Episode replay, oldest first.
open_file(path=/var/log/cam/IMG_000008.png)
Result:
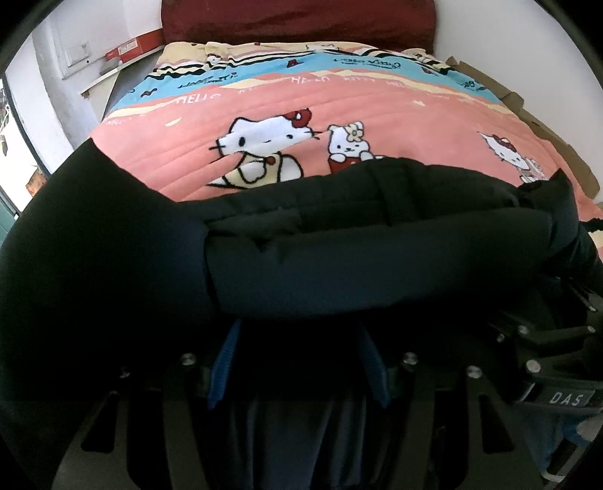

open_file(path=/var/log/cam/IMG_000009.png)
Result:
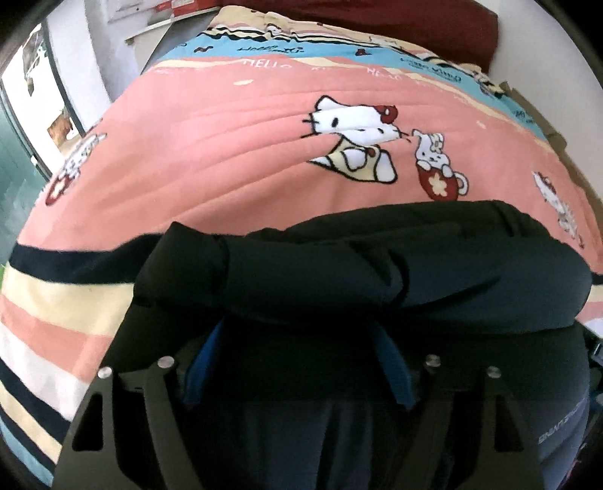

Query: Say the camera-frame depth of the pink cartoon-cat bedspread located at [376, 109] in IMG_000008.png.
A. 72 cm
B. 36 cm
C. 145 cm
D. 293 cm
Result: B.
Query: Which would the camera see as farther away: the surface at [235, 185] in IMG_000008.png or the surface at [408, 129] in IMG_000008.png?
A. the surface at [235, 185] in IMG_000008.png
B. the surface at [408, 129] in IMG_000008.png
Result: B.
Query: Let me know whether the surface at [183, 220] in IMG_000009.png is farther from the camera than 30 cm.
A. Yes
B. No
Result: B.
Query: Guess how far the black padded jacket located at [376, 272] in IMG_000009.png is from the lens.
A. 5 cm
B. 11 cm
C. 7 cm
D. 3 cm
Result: B.
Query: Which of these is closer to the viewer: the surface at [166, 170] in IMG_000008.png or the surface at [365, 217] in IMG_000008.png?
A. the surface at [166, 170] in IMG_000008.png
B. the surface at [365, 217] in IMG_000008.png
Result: B.
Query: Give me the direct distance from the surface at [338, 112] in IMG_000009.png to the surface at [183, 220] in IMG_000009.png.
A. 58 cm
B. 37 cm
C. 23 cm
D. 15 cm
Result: C.
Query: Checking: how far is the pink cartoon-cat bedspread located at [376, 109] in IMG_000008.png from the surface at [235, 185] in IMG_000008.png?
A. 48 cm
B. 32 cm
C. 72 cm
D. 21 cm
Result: B.
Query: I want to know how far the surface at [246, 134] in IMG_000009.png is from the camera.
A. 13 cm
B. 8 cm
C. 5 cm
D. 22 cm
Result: D.
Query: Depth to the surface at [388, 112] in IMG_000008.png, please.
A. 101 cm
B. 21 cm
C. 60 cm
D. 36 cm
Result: D.
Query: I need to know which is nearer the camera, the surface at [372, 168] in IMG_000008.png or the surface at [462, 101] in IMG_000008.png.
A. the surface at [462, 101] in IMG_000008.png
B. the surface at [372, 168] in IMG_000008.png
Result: B.
